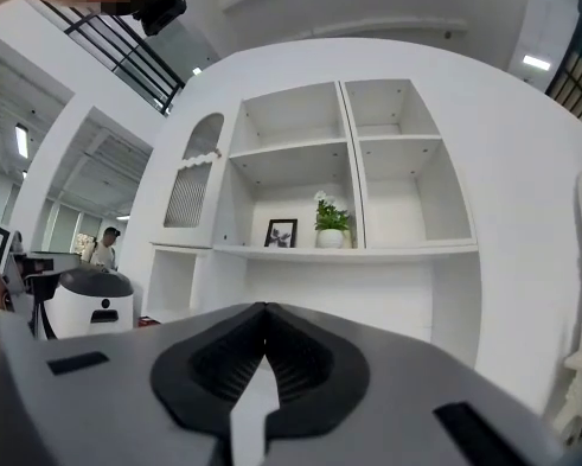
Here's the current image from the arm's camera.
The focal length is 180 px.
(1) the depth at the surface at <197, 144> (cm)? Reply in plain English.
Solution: Estimated at 60.7 centimeters.
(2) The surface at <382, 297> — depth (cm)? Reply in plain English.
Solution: It's 59.3 centimeters away.
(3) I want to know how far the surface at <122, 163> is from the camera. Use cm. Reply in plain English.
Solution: About 187.6 centimeters.
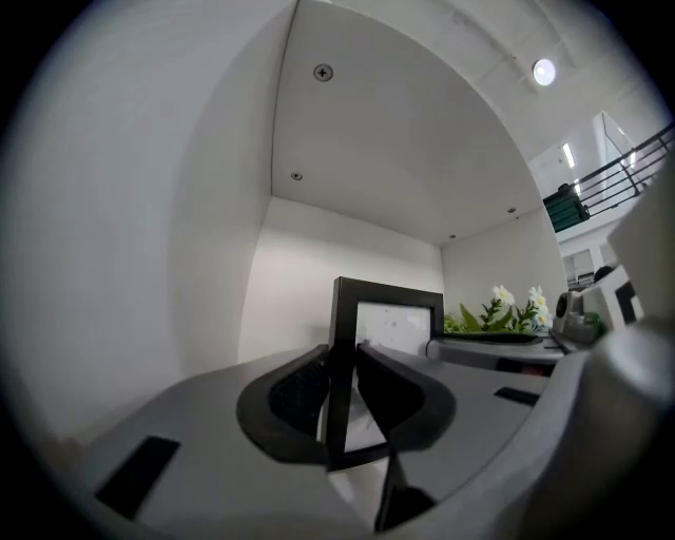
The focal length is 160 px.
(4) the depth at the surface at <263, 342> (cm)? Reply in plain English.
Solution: Estimated at 18.7 centimeters.
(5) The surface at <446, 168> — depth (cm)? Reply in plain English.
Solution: It's 15.0 centimeters away.
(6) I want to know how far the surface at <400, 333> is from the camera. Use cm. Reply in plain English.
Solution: About 12.2 centimeters.
